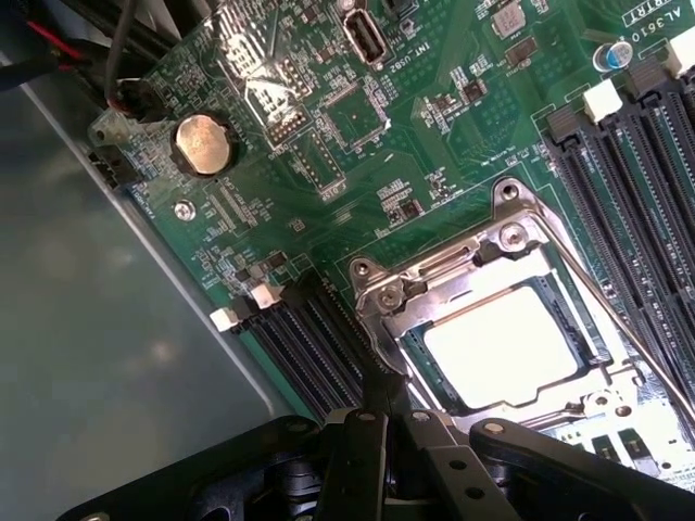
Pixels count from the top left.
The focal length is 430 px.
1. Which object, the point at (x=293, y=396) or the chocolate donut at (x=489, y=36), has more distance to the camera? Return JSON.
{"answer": null}
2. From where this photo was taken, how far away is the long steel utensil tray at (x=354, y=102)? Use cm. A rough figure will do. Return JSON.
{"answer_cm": null}
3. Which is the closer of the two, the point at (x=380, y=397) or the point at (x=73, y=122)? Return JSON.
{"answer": "point at (x=380, y=397)"}
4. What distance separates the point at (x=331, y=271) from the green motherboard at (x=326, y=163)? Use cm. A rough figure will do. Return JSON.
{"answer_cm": 4}
